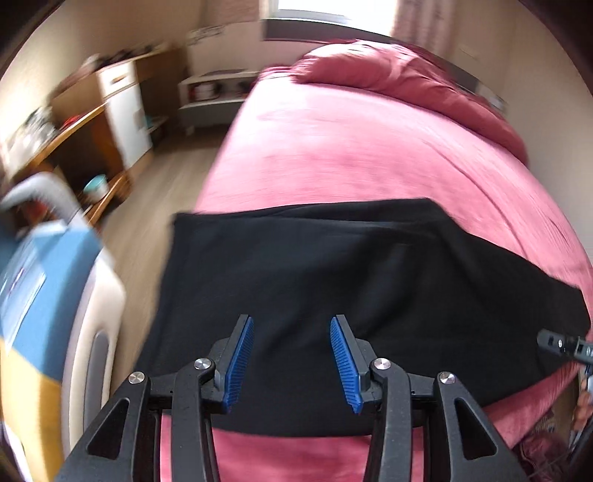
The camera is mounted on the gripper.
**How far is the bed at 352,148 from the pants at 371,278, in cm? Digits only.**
28.4

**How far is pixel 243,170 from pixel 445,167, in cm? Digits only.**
41.6

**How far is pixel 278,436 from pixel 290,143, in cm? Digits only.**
42.3

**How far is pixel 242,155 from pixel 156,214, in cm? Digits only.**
74.0

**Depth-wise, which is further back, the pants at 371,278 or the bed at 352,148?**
bed

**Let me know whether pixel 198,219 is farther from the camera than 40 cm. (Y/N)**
N.

